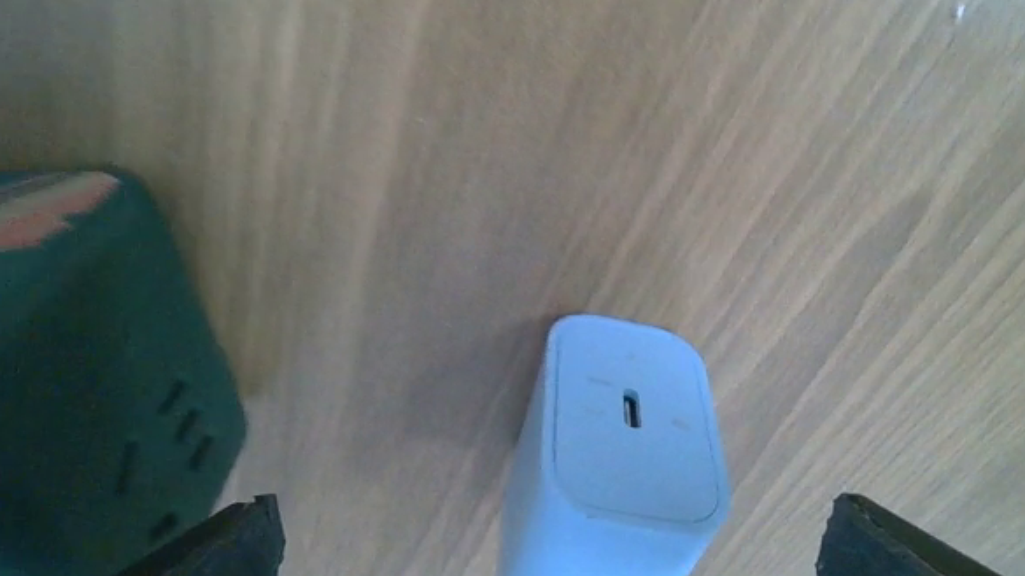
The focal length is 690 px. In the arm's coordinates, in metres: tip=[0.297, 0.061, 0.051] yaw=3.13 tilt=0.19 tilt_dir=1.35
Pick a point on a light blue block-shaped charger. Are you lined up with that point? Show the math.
Light blue block-shaped charger: at (617, 489)
Spot straight below the gripper: (547, 540)
Gap right in the picture: about 0.010 m
Gap up in the picture: about 0.008 m
Picture right, in the arm's axes = (cos(yaw), sin(yaw)) = (cos(3.13), sin(3.13)) = (-1.000, 0.012)
Picture up, in the arm's axes = (-sin(yaw), cos(yaw)) = (-0.012, -1.000)
Move = gap right * picture right + gap up * picture up = 0.010 * (-1.000, 0.012) + 0.008 * (-0.012, -1.000) = (-0.010, -0.008) m
Target = tip + move = (0.297, 0.061) + (-0.010, -0.008) = (0.287, 0.053) m
Distance to move = sqrt((-0.010)^2 + (-0.008)^2) = 0.013 m
Lined up (within 0.02 m)? 0.013 < 0.02, so yes
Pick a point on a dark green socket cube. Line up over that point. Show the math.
Dark green socket cube: at (114, 419)
Spot straight below the gripper: (547, 540)
Gap right in the picture: about -0.058 m
Gap up in the picture: about 0.017 m
Picture right, in the arm's axes = (cos(yaw), sin(yaw)) = (cos(3.13), sin(3.13)) = (-1.000, 0.012)
Picture up, in the arm's axes = (-sin(yaw), cos(yaw)) = (-0.012, -1.000)
Move = gap right * picture right + gap up * picture up = -0.058 * (-1.000, 0.012) + 0.017 * (-0.012, -1.000) = (0.058, -0.018) m
Target = tip + move = (0.297, 0.061) + (0.058, -0.018) = (0.355, 0.043) m
Distance to move = sqrt(0.058^2 + (-0.018)^2) = 0.061 m
Lined up to begin with (within 0.02 m)? 0.061 >= 0.02, so no
